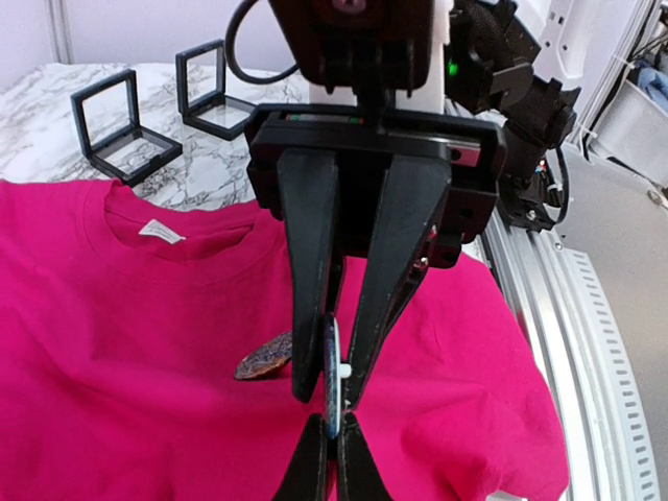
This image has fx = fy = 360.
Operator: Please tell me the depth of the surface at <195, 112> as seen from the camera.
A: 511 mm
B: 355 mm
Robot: B
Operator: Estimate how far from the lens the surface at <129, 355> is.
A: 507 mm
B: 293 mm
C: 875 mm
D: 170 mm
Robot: D
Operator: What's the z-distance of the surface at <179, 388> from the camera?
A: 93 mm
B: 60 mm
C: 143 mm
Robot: C
